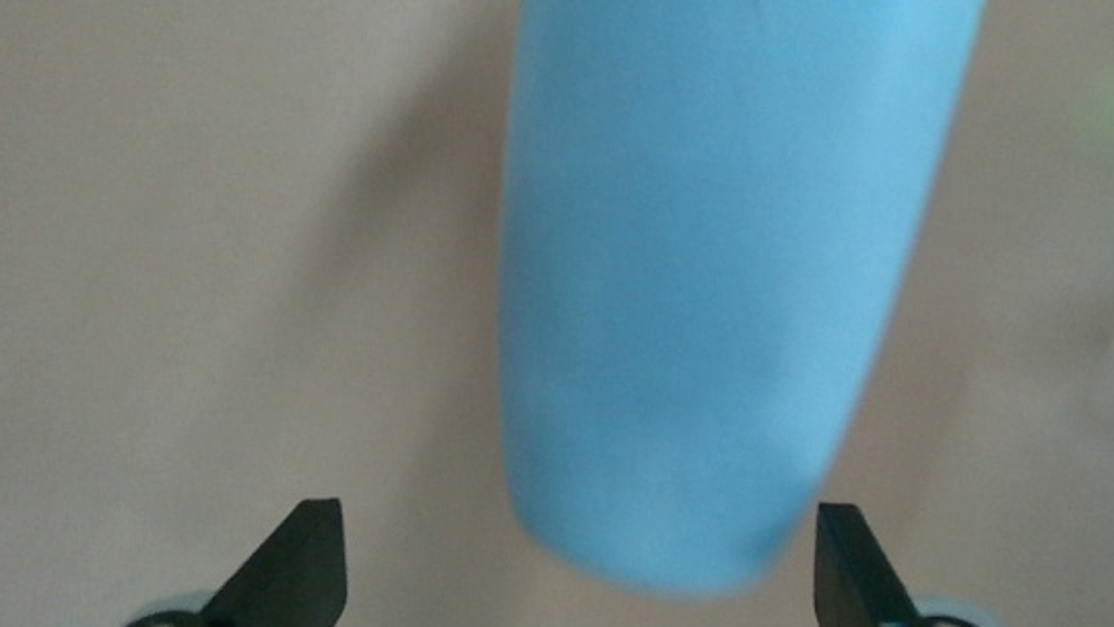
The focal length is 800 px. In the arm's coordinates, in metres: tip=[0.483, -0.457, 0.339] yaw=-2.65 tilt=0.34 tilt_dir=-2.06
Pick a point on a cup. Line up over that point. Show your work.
Cup: pixel (714, 219)
Where the gripper would land: (524, 485)
Error right in the picture ≈ 0.038 m
Error up in the picture ≈ 0.071 m
Picture right, in the arm's axes = (cos(yaw), sin(yaw)) = (cos(-2.65), sin(-2.65)) = (-0.882, -0.472)
Picture up, in the arm's axes = (-sin(yaw), cos(yaw)) = (0.472, -0.882)
Move = error right × picture right + error up × picture up = 0.038 × (-0.882, -0.472) + 0.071 × (0.472, -0.882) = (0.000, -0.081) m
Target = tip + move = (0.483, -0.457) + (0.000, -0.081) = (0.483, -0.538) m
Distance to move = √(0.000² + (-0.081)²) = 0.081 m
Lined up to begin with (within 0.02 m)? 0.081 ≥ 0.02, so no
